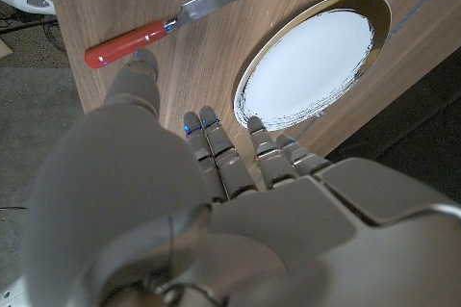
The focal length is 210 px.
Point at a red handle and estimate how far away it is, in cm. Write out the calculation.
Position in the image: (122, 45)
Edges: (85, 62), (163, 27)
Size in the image = √((163 - 85)² + (62 - 27)²) = 85 px
Real size ≈ 8.7 cm
Depth = focal length · real size / size in the image = 210 · 8.7 / 85 = 21.5 cm
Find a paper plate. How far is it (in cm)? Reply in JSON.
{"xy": [311, 62], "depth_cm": 34.3}
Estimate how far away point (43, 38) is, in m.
1.116
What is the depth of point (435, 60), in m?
0.474
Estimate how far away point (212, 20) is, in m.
0.238
